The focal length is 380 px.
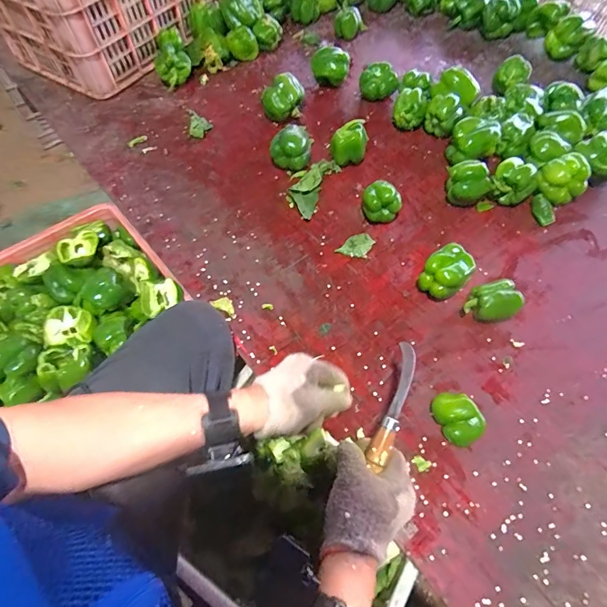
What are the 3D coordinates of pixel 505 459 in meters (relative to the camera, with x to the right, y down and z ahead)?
(0.255, 0.197, 0.485)

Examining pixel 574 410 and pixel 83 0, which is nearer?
pixel 574 410

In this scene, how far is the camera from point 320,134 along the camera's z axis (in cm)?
82.2

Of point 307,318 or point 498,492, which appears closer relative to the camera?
point 498,492

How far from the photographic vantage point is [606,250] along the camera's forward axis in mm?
644

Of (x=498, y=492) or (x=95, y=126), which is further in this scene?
(x=95, y=126)

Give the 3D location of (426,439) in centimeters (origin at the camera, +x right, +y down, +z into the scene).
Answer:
(16.0, 17.8, 50.1)

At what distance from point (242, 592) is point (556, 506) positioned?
42.1cm

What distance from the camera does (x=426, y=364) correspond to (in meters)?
0.554

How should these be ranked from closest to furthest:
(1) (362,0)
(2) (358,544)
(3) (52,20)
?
(2) (358,544) → (3) (52,20) → (1) (362,0)

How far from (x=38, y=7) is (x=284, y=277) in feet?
2.329

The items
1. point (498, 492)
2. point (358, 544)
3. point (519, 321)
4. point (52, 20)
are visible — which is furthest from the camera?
point (52, 20)

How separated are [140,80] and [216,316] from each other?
0.725 m

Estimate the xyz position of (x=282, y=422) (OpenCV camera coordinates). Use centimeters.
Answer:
(-2.2, 12.4, 40.2)

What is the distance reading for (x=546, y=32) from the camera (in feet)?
3.042

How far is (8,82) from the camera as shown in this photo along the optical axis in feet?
3.541

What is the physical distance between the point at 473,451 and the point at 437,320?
0.624ft

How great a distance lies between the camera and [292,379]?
420 mm

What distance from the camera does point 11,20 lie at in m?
0.837

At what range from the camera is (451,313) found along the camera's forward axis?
1.951 ft

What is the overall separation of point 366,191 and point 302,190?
12.2 centimetres

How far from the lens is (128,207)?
0.730 metres

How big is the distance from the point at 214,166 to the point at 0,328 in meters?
0.503
